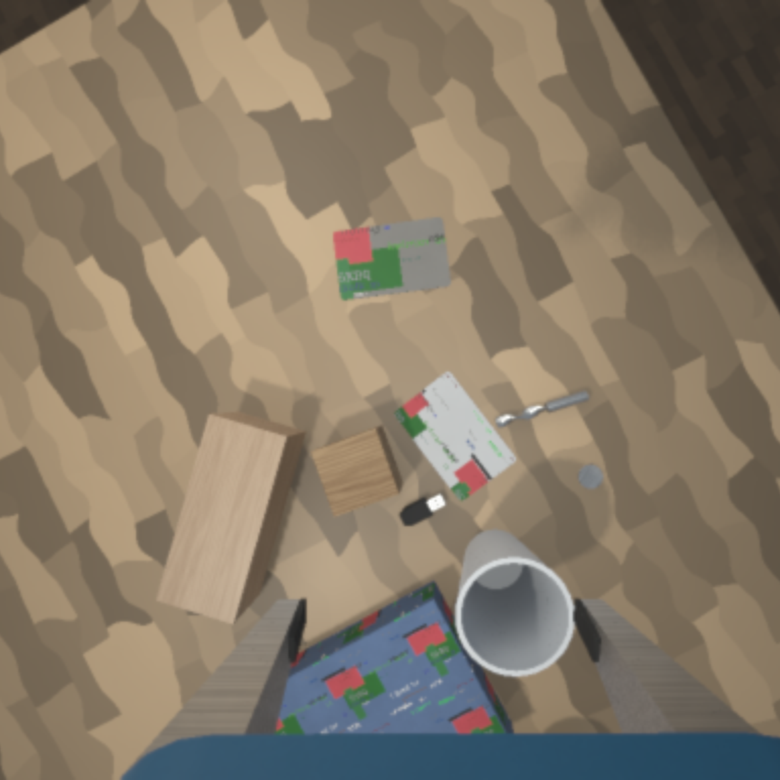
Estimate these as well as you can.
### Ignoring left-right and up-down, how far ahead of the fingers along the gripper's axis is the cup, in cm?
23.1 centimetres

### What is the distance that the fingertips are from the plug, in cm?
28.8 centimetres

### Teleop check — nudging the hand 40 centimetres forward, would it still be short of the coin?
No

